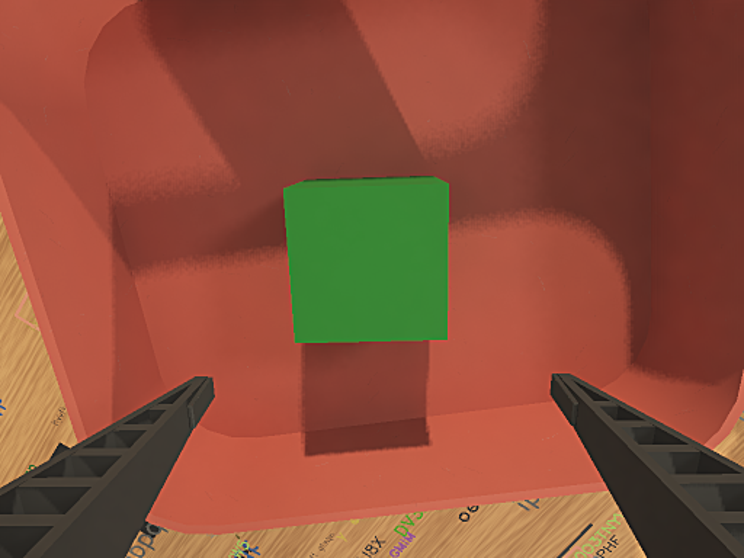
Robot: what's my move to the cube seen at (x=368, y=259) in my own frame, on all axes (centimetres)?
0.4 cm left, then 2.3 cm up, then 5.0 cm forward.
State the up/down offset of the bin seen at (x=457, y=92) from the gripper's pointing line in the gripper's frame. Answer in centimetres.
8.3 cm up.
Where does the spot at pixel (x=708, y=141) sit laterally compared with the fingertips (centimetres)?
11.8 cm right.
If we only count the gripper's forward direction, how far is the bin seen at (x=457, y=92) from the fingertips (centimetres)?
10.7 cm.
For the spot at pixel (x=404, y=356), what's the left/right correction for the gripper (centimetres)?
1.2 cm right.
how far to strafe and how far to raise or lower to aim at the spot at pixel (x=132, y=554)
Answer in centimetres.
14.0 cm left, then 16.4 cm down.
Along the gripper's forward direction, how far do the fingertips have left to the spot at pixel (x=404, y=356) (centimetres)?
10.4 cm.
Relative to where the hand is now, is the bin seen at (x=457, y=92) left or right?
Right.
